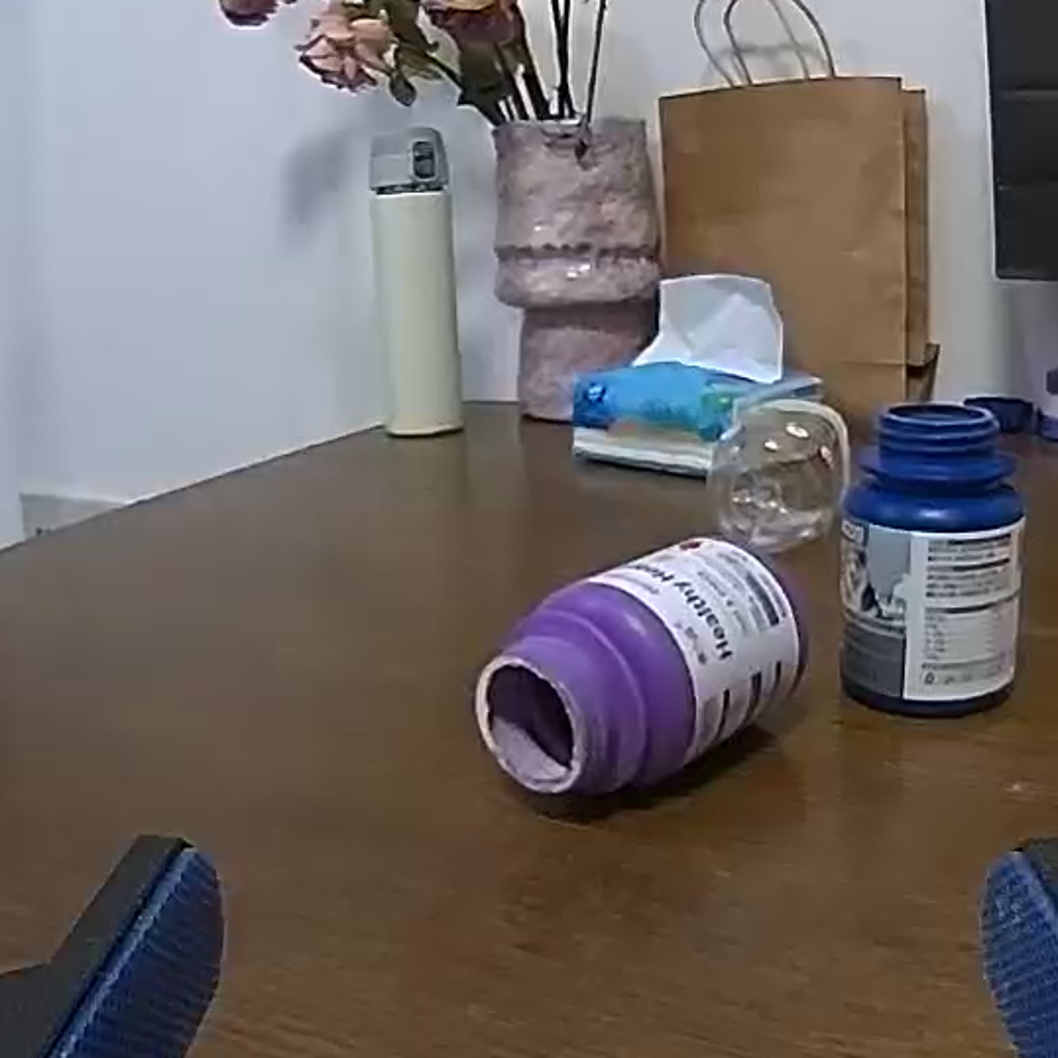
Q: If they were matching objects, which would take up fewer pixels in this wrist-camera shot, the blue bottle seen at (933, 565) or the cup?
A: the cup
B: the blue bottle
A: A
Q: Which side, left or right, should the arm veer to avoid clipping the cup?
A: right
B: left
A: B
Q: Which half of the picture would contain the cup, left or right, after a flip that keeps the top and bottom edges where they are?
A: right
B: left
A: B
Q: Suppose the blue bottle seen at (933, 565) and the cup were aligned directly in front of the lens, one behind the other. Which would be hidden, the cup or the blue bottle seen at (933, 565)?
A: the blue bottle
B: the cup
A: B
